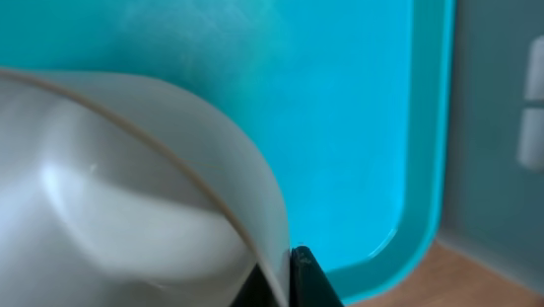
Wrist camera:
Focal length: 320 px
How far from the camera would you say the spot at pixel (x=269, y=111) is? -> The depth is 158 mm.
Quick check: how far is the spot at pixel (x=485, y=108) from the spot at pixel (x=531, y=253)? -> 75 mm or so.
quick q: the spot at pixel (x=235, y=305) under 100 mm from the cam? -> Yes.
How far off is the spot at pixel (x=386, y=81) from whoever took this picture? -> 175 mm, roughly.
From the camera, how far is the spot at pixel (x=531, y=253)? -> That's 150 mm.
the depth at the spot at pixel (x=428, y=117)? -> 178 mm.
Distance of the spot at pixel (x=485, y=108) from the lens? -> Somewhere near 161 mm.
